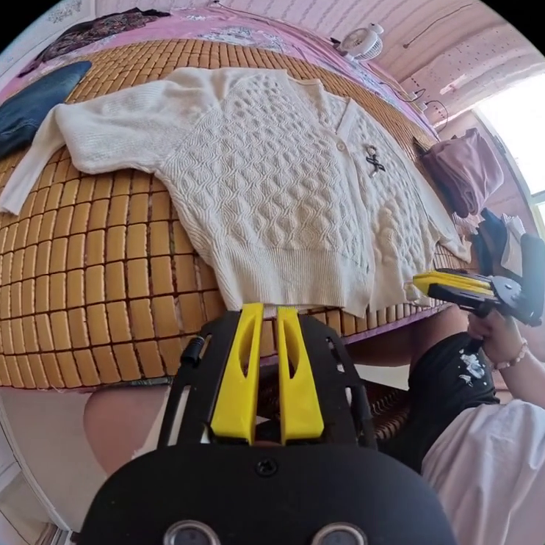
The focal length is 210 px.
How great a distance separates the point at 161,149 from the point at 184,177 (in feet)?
0.208

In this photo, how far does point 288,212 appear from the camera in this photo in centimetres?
26.0

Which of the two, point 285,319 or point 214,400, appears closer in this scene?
point 214,400

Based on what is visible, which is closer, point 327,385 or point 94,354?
point 327,385

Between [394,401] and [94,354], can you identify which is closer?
[94,354]

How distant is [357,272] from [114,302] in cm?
29.7

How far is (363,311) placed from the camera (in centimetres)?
26.7

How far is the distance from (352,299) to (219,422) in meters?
0.244

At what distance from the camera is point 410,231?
35.3 cm

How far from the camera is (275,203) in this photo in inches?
10.14

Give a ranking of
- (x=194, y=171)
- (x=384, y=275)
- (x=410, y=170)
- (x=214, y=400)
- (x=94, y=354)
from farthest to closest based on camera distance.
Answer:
1. (x=410, y=170)
2. (x=384, y=275)
3. (x=194, y=171)
4. (x=94, y=354)
5. (x=214, y=400)

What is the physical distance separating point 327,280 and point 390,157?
433mm

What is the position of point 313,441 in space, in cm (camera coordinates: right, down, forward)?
(1.3, 5.4, 5.1)

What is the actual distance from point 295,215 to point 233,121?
0.190 meters

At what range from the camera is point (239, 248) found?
0.731 ft

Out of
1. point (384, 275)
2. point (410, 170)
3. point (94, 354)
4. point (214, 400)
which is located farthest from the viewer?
point (410, 170)

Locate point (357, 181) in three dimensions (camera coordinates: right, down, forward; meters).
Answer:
(0.148, -0.166, 0.334)

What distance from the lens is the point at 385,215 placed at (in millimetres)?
341

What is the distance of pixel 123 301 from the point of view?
17.4 centimetres

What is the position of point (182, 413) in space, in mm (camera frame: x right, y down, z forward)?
(-33, 48, 58)

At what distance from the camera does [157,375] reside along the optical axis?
0.561ft

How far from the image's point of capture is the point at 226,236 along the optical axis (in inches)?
8.77

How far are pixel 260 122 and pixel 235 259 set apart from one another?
0.831 feet
